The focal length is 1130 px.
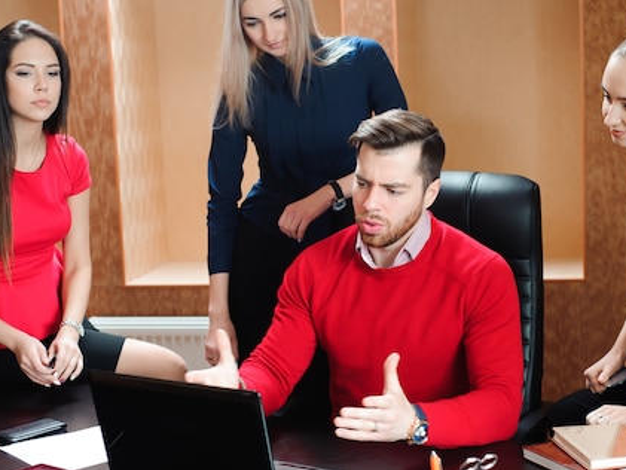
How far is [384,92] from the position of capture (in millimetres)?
2867

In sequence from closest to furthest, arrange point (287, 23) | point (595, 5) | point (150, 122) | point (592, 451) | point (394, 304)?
point (592, 451)
point (394, 304)
point (287, 23)
point (595, 5)
point (150, 122)

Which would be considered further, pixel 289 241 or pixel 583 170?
pixel 583 170

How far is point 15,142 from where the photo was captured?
2910 mm

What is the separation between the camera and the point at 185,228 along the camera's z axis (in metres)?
4.61

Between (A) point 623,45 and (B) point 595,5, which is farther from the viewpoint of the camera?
(B) point 595,5

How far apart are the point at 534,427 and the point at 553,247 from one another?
2.07 m

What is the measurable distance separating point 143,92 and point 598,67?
177 cm

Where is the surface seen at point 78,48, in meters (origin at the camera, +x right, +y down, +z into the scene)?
(-0.84, -0.67, 4.07)

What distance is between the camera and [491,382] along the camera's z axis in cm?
209

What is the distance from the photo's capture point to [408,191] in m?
2.23

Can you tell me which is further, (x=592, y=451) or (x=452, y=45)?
(x=452, y=45)

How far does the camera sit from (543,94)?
4.03m

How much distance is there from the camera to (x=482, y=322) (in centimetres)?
216

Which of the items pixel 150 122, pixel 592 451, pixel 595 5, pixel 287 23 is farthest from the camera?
pixel 150 122

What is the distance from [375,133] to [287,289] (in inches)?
14.7

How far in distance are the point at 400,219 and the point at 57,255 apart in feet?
4.15

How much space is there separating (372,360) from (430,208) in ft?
1.43

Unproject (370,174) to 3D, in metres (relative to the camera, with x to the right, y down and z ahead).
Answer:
(0.12, -0.12, 2.24)

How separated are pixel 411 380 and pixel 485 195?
478 mm

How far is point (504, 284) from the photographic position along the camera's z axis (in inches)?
86.2

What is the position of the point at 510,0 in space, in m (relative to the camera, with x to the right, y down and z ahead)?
(0.71, -0.84, 4.02)

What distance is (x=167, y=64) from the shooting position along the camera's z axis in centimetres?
451
